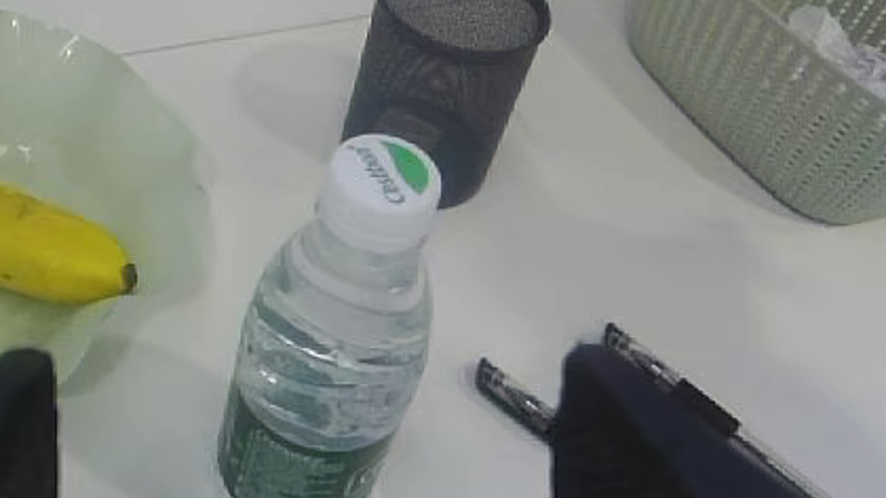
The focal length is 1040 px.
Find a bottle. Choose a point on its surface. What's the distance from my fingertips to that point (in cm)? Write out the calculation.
Where the fingertips would meet: pixel (309, 421), depth: about 12.0 cm
Bottle: pixel (332, 359), depth: about 30.3 cm
Forward = object depth - fingertip depth = 30.3 - 12.0 = 18.3 cm
Right of the fingertips: about 1.0 cm
Down from the fingertips: about 3.0 cm
Total distance = sqrt(forward^2 + right^2 + down^2) = sqrt(18.3^2 + 1.0^2 + 3.0^2) = 18.6 cm
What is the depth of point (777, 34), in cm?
53.0
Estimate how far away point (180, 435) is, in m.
0.411
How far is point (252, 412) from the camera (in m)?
0.328
